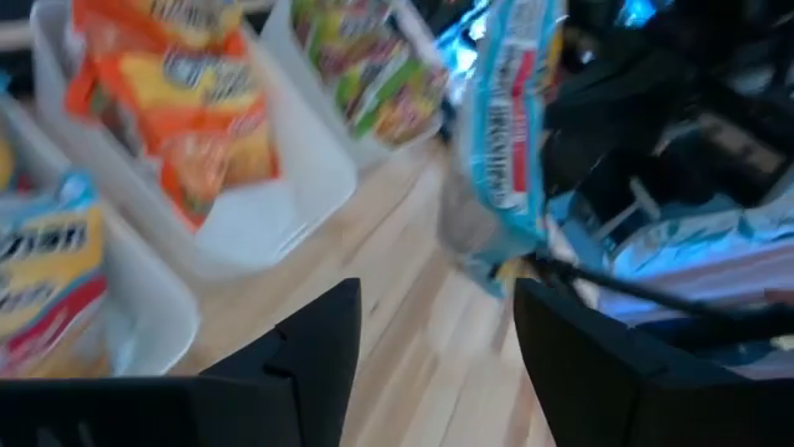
Is the yellow-blue Maruchan beef packet at (53, 284) sitting left or right of the fingertips? Answer in a sentence.
Pretty sure it's left.
The gripper needs to line up with the white tray at (266, 216); what side-to-side move does that take? Roughly is fine. Tell me briefly.
13 centimetres left, roughly.
How far in the gripper's pointing direction does the yellow-blue Maruchan beef packet at (53, 284) lie beyond the fingertips? Roughly is fine. Tell me briefly.
6 centimetres forward.
Along the line the hand is pointing, how far ahead of the fingertips does the white tray at (266, 216) lie? Roughly is fine. Tell me briefly.
Approximately 25 centimetres.
